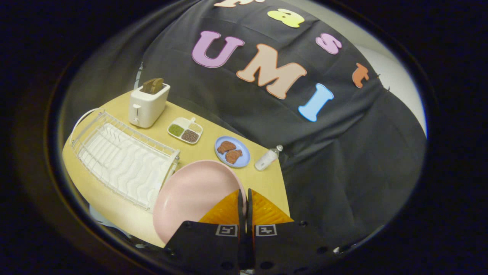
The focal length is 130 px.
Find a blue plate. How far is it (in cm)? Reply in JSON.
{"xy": [243, 160], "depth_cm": 66.3}
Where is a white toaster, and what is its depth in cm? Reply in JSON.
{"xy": [148, 103], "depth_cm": 35.7}
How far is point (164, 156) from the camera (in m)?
0.403
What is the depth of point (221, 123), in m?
0.873
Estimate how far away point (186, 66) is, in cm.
59.9
